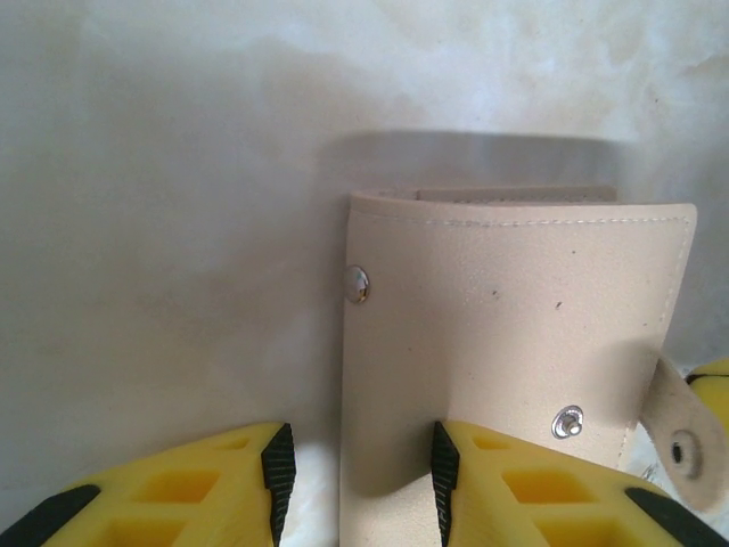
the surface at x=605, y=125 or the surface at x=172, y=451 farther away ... the surface at x=605, y=125
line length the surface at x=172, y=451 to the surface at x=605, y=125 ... 12cm
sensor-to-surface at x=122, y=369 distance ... 8cm
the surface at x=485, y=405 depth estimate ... 9cm
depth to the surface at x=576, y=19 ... 10cm
